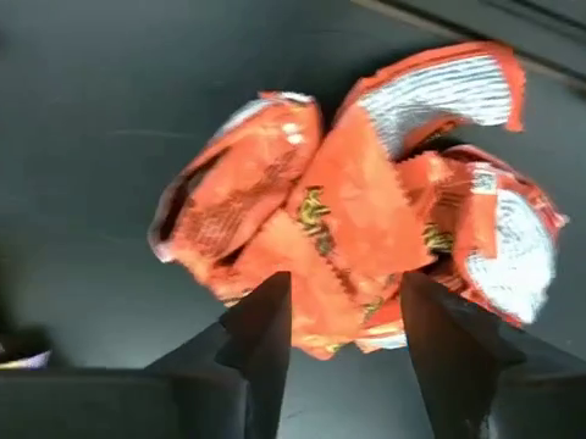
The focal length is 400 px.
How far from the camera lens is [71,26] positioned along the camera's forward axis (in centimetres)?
14.2

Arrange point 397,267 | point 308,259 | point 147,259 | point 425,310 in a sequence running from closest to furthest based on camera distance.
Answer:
point 425,310, point 397,267, point 308,259, point 147,259

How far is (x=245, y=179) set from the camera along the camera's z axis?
0.143 metres

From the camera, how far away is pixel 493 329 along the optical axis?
0.227ft

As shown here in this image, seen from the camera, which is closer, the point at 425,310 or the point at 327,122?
the point at 425,310

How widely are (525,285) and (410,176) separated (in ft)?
0.206

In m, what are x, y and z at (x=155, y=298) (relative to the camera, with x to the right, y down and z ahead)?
(-0.065, 0.038, 0.191)

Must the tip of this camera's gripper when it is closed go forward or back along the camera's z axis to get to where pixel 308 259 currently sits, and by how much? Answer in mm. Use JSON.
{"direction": "forward", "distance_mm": 30}

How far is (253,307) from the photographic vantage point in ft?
0.267

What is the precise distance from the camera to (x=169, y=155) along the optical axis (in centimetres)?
16.2

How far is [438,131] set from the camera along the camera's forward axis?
0.475 feet

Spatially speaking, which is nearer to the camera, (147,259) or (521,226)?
(521,226)

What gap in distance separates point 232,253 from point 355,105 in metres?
0.068

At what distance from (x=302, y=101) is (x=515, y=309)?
115 millimetres

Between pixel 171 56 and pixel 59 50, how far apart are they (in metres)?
0.041

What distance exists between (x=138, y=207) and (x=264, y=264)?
0.067 metres

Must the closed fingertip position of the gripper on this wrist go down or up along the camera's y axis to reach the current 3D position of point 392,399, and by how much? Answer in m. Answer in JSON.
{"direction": "down", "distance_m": 0.082}

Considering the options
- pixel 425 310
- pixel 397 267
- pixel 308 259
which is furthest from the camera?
pixel 308 259

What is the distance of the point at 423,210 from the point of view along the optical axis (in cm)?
13.9

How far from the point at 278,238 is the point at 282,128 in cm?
3.8

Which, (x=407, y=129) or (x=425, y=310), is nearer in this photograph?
(x=425, y=310)

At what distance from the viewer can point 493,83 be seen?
12.3 centimetres

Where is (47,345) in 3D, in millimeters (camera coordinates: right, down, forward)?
(-125, 64, 204)

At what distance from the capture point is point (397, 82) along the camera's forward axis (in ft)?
0.403

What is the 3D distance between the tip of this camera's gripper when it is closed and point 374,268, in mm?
21

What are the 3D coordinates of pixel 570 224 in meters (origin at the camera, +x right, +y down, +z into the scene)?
(0.125, 0.002, 0.172)

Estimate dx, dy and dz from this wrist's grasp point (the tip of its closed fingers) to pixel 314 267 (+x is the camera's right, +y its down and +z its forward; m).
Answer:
(-0.007, -0.002, 0.030)
